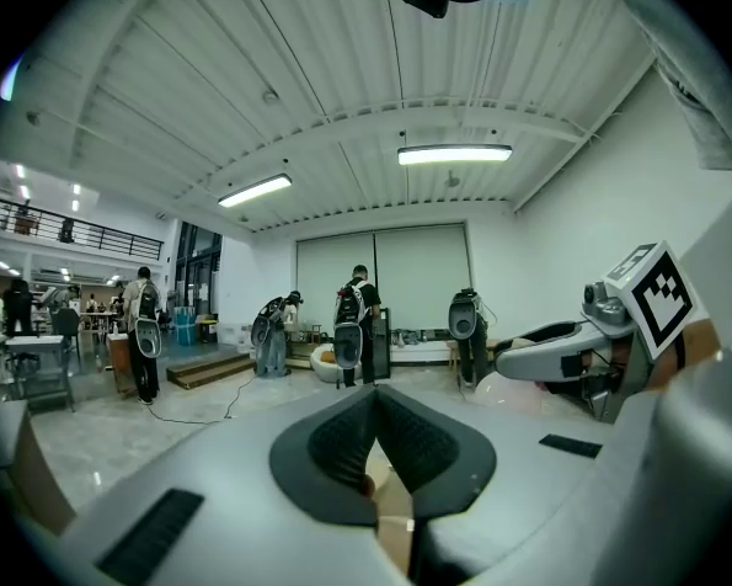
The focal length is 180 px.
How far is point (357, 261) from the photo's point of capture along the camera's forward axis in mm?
3829

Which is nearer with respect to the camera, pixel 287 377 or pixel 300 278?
pixel 287 377

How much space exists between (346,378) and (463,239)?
325.1cm

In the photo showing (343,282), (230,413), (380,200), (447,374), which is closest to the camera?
(230,413)

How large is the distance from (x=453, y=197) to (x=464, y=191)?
0.248 meters

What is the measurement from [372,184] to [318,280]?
7.418 feet

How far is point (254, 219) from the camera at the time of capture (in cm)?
358.5

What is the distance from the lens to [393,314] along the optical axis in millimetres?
3562

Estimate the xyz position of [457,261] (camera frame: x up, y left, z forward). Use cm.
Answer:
(61.7, -176.5, 333.9)

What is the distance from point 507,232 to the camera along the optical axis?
293.2cm

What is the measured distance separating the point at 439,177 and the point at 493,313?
2.535 metres

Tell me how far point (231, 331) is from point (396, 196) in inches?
193.59

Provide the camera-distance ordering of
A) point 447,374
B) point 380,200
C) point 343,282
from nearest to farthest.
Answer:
point 447,374
point 380,200
point 343,282

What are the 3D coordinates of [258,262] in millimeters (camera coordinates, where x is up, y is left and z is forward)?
(747, 2632, 4184)

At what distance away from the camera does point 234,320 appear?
425.0cm

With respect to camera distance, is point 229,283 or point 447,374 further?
point 229,283

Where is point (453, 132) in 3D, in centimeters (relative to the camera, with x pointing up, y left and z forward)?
(186.1, -98.7, 160.9)

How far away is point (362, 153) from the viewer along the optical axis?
2050mm

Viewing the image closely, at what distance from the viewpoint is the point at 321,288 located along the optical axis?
156.64 inches

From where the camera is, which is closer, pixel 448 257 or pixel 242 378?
pixel 242 378

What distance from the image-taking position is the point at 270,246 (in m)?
4.129

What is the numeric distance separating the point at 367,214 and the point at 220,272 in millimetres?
4332

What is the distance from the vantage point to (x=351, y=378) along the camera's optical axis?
7.259ft
